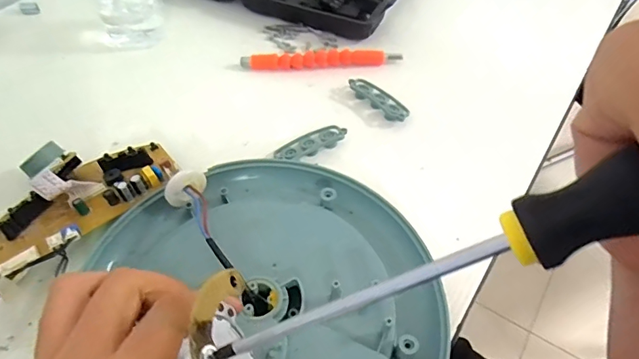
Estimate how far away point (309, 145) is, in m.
0.410
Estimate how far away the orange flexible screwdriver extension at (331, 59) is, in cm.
48.5
